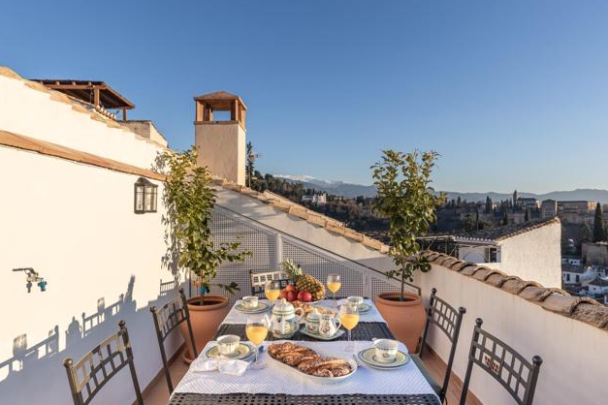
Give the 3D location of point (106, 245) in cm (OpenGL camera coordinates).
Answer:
(-175, -38, -291)

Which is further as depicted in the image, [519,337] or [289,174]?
[289,174]

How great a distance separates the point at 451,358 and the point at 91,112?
3691mm

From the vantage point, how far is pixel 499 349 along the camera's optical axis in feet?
10.7

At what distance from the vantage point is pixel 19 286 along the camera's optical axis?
6.25ft

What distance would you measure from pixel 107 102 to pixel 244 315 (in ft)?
50.1

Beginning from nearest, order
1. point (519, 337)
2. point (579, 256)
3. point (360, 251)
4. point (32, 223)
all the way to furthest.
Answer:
point (32, 223)
point (519, 337)
point (360, 251)
point (579, 256)

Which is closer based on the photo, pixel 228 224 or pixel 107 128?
pixel 107 128

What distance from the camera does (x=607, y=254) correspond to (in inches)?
765

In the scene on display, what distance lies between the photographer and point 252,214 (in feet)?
16.8

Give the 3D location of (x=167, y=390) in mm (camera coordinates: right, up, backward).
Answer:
(-1501, -2066, -3589)

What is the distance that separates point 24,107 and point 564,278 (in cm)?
2509

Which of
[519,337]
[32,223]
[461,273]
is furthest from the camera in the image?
[461,273]

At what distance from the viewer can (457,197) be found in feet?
51.3

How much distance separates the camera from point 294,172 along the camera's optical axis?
69.7 feet

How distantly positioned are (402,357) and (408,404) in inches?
19.3

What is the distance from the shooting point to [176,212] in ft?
15.2

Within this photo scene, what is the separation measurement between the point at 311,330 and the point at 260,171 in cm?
1728

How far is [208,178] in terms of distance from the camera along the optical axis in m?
4.69

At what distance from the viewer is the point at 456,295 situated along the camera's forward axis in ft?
13.3

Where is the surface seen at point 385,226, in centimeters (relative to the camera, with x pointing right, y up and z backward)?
(113, -34, -479)

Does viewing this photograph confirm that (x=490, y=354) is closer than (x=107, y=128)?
Yes

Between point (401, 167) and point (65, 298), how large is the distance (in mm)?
3928
